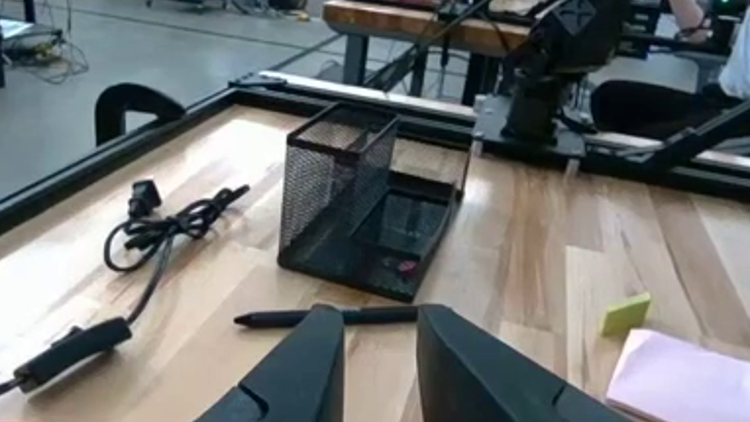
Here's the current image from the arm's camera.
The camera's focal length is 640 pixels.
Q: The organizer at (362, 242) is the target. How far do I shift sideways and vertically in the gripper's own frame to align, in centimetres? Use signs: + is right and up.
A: [1.2, -12.1]
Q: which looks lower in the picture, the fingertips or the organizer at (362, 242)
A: the fingertips
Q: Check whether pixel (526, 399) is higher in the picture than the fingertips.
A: no
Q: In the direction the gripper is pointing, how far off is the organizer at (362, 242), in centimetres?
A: 36.0
